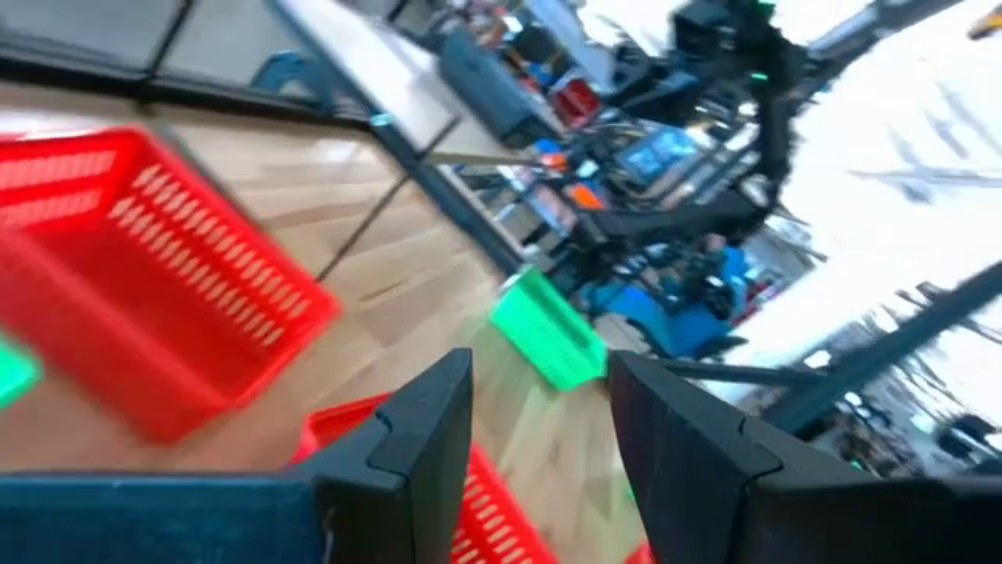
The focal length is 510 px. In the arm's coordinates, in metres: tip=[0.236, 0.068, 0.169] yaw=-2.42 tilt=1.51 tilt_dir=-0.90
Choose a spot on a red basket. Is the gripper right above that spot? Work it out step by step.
Red basket: pixel (158, 303)
Where the gripper would land: below the image
Gap right in the image ≈ -0.107 m
Gap up in the image ≈ 0.160 m
Image right, in the arm's axes = (cos(yaw), sin(yaw)) = (cos(-2.42), sin(-2.42)) = (-0.751, -0.661)
Image up, in the arm's axes = (-sin(yaw), cos(yaw)) = (0.661, -0.751)
Move = gap right × image right + gap up × image up = -0.107 × (-0.751, -0.661) + 0.160 × (0.661, -0.751) = (0.186, -0.049) m
New position = tip + move = (0.236, 0.068) + (0.186, -0.049) = (0.422, 0.019) m
Length of the move = √(0.186² + (-0.049)²) = 0.192 m
Lined up (within 0.02 m)? 0.192 ≥ 0.02, so no
